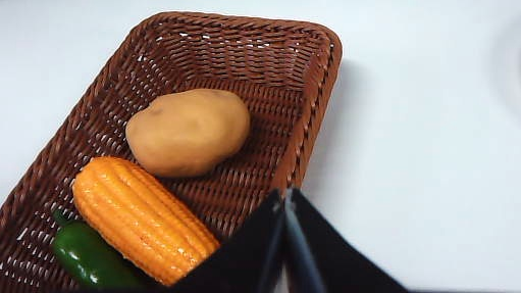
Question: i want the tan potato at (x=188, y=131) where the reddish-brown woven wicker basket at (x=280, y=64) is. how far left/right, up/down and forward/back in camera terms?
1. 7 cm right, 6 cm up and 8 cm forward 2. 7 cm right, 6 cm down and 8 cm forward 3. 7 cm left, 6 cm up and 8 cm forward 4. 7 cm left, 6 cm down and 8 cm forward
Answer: 1.

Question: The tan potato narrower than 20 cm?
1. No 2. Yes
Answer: 2.

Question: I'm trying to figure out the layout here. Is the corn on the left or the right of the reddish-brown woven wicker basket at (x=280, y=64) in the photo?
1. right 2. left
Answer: 2.

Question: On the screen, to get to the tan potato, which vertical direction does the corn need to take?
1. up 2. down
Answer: 1.

